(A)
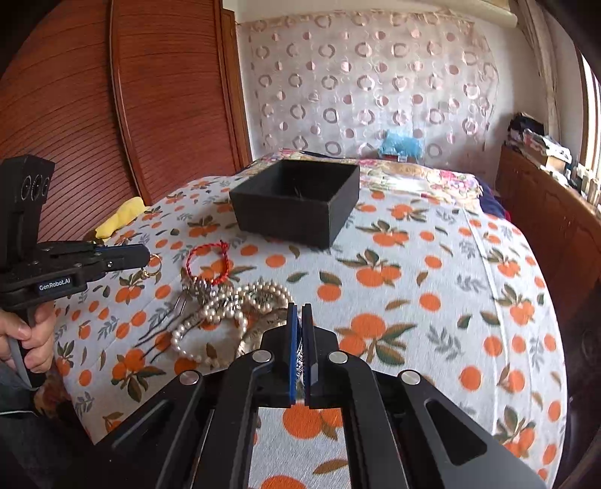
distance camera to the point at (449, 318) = 16.4cm
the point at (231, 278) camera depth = 23.0cm
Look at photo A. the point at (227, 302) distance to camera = 18.7cm
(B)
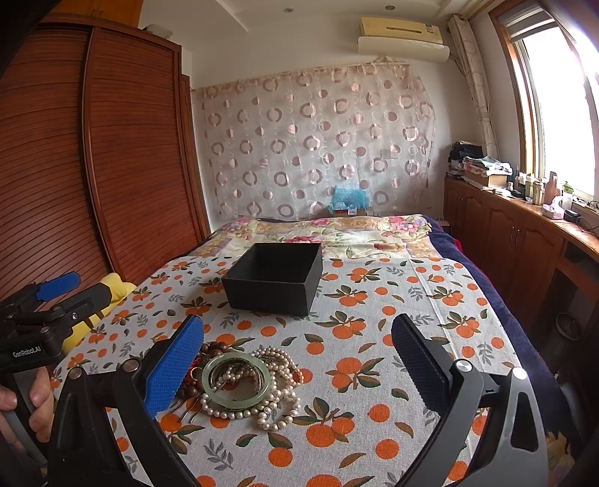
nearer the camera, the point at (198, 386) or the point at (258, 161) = the point at (198, 386)
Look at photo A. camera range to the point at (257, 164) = 135.4cm
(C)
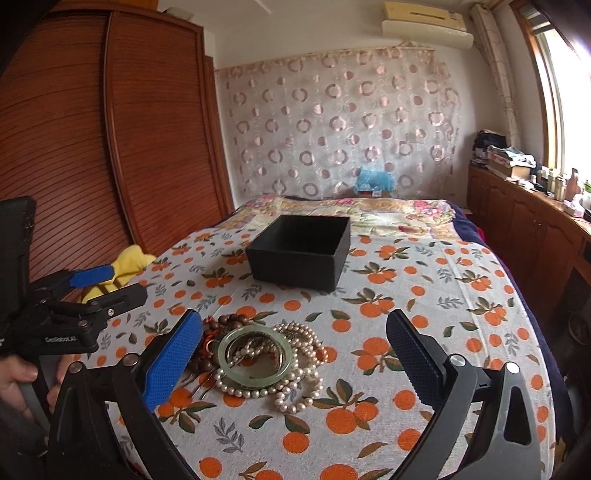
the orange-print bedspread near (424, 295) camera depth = 26.0cm
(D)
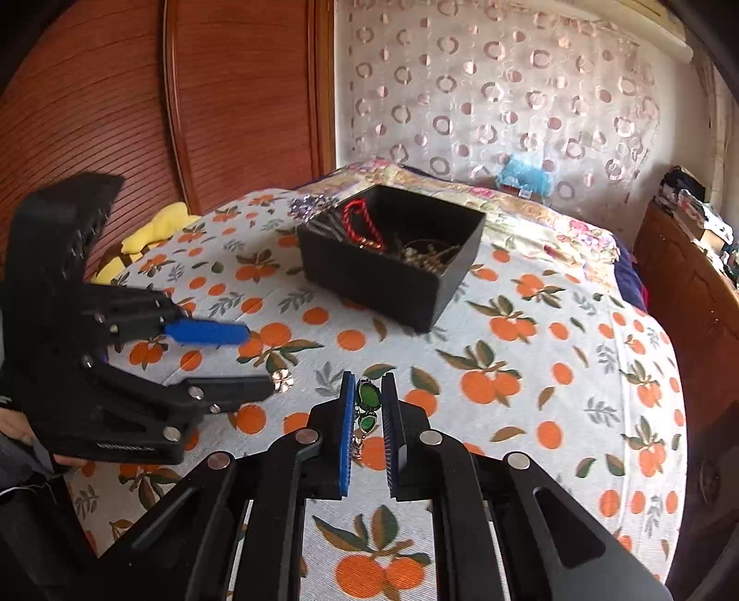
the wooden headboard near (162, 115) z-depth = 54.0cm
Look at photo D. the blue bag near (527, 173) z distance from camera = 152.7cm
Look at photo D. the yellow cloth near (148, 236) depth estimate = 50.5cm
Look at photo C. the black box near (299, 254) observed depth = 28.4cm
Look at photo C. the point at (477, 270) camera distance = 27.7cm
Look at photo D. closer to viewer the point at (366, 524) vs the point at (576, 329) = the point at (366, 524)
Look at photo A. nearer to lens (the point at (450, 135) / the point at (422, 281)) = the point at (422, 281)
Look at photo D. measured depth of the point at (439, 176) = 190.7cm
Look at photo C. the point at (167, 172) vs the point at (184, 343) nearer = the point at (184, 343)
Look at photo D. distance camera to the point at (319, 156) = 127.2cm
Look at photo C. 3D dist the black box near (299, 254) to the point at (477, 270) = 28.8cm
